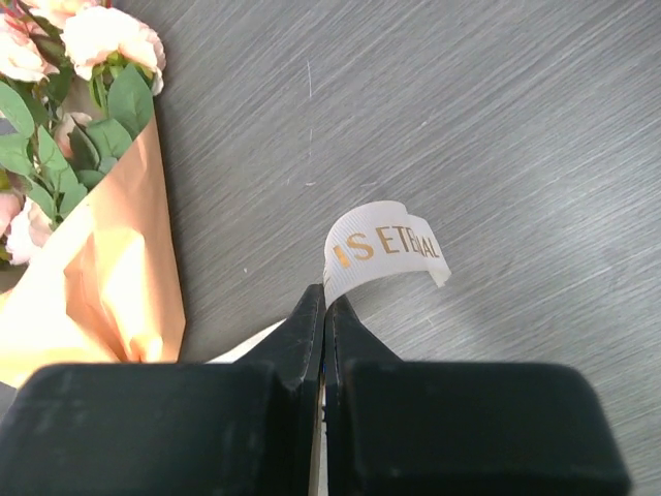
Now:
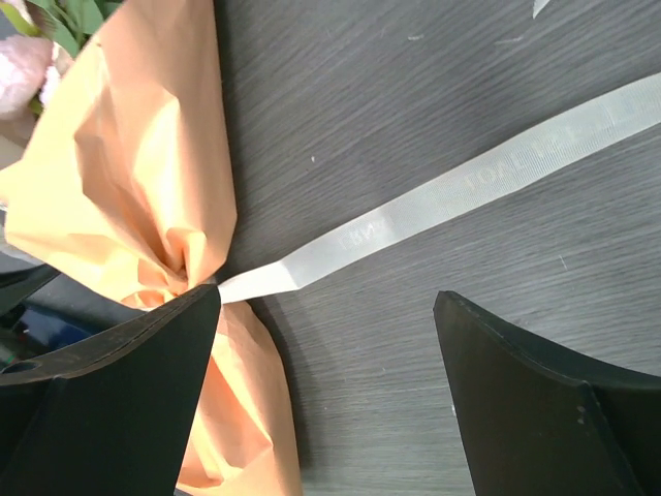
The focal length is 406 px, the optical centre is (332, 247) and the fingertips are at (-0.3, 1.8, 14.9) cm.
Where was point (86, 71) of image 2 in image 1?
[76, 223]
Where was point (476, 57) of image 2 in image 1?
[351, 194]
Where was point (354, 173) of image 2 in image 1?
[278, 277]
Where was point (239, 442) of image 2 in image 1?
out of view
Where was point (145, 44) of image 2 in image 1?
[119, 201]
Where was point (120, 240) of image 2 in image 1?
[91, 351]
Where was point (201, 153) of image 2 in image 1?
[159, 273]
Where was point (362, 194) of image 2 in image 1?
[285, 292]
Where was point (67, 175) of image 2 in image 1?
[54, 301]
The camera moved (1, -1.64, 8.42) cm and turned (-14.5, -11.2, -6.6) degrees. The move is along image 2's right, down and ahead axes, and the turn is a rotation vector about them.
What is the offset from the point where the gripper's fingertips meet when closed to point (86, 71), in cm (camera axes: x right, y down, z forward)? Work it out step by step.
Same point in image 1: (76, 223)
Lens distortion: small
With the camera's turn undone = (76, 223) rotated by (14.5, 11.2, 6.6) degrees = (176, 99)
Disparity in x = 176 - 86 = 90 px
Pixels from centre = 176 - 332 = -156 px
Depth = (focal length * move right - pixels from centre * move ahead) / disparity = (406 * 1 - (-156) * 8.42) / 90 = (406 - (-1313.52)) / 90 = 1719.52 / 90 = 19.1 cm
Right of the camera ~ -11.7 cm
Down from the camera ~ -8.4 cm
From the fingertips = (right, down, depth) - fingertips = (-11.7, -8.4, 19.1) - (-0.3, 1.8, 14.9) = (-11.4, -10.2, 4.2) cm
Between the fingers? no
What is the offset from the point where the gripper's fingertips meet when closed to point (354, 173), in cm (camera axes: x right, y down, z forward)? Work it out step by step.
Same point in image 1: (278, 277)
Lens distortion: small
With the camera's turn undone = (278, 277) rotated by (14.5, 11.2, 6.6) degrees = (361, 172)
Disparity in x = 361 - 354 = 7 px, too small to triangulate
Estimated depth ~ 25.8 cm
Right of the camera = (x - centre x) * depth / focal length = (354 - 332) * 25.8 / 406 = 1.4 cm
Down from the camera = (y - centre y) * depth / focal length = (173 - 247) * 25.8 / 406 = -4.7 cm
From the fingertips = (right, down, depth) - fingertips = (1.4, -4.7, 25.8) - (-0.3, 1.8, 14.9) = (1.7, -6.5, 10.9) cm
Between the fingers? no
